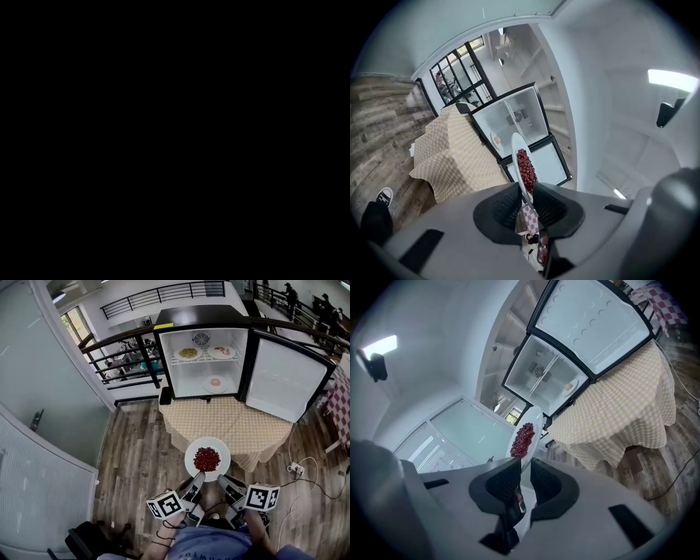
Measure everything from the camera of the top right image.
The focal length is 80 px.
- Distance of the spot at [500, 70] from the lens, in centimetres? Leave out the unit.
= 428.5
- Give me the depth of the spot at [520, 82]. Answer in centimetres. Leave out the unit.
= 468.1
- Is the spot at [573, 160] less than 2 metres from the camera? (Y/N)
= N.
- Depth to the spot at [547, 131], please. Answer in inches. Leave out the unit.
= 24.8
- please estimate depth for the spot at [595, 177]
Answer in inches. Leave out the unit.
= 121.7
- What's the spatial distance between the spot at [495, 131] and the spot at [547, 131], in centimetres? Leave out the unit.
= 45.4
